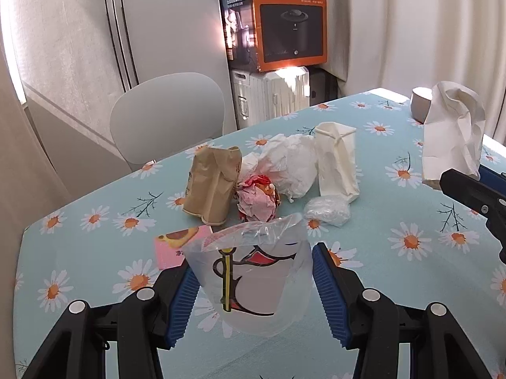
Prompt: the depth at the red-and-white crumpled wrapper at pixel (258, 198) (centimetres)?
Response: Depth: 24.9 centimetres.

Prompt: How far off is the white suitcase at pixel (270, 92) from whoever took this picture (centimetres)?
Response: 101.3 centimetres from the camera.

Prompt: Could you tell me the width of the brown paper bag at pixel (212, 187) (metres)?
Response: The brown paper bag at pixel (212, 187): about 0.053 metres.

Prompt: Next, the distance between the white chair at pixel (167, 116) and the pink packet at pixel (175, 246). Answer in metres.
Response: Around 0.624 metres.

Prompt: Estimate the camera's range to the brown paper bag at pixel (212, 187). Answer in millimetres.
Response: It's about 253 millimetres away.

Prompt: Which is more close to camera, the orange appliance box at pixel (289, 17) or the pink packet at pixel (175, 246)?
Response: The pink packet is nearer.

